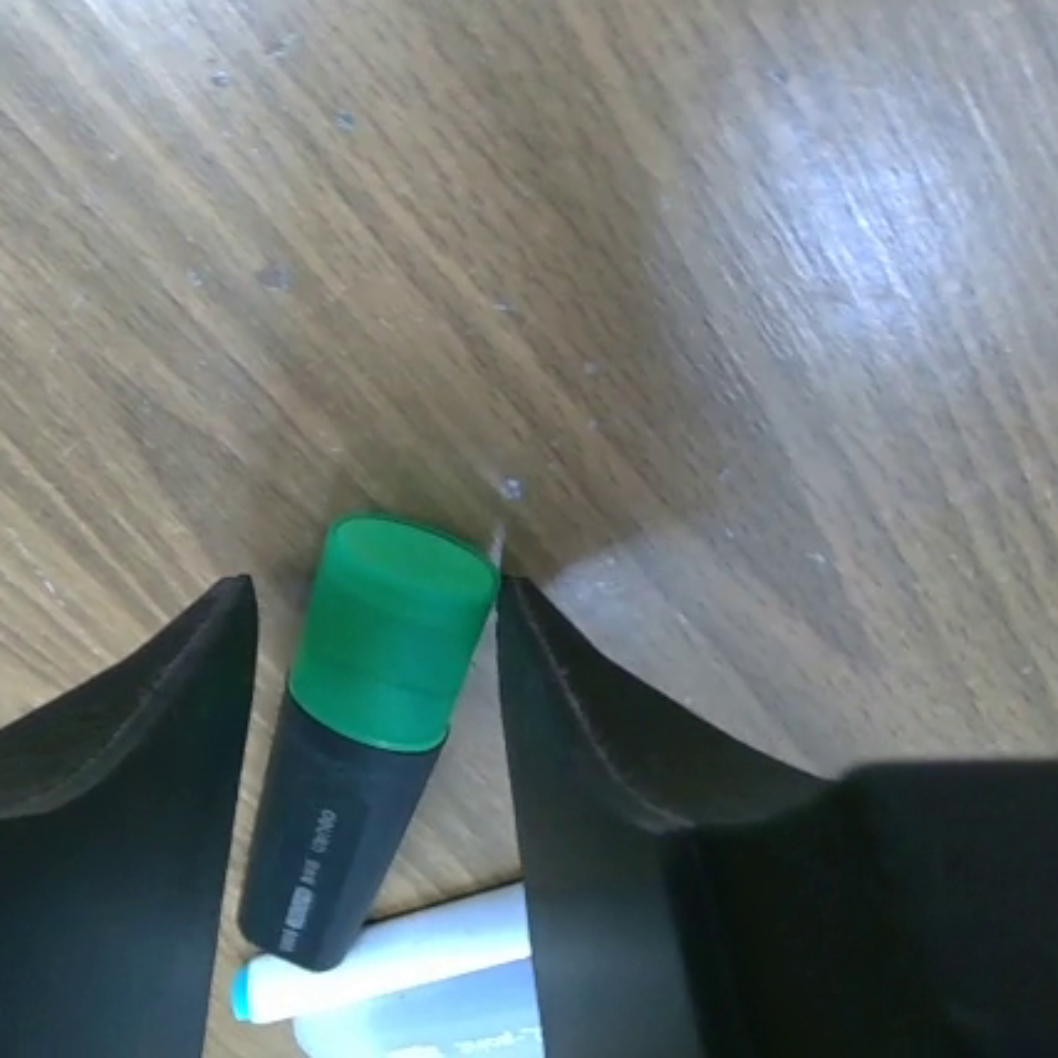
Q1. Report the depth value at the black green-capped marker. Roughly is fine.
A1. 0.14 meters.

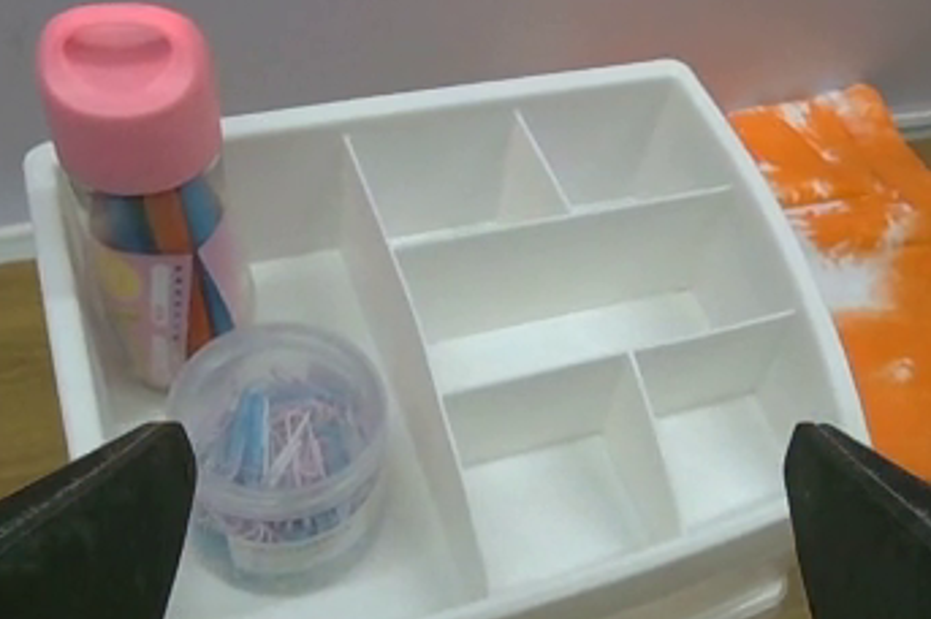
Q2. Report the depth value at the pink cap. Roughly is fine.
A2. 0.26 meters.

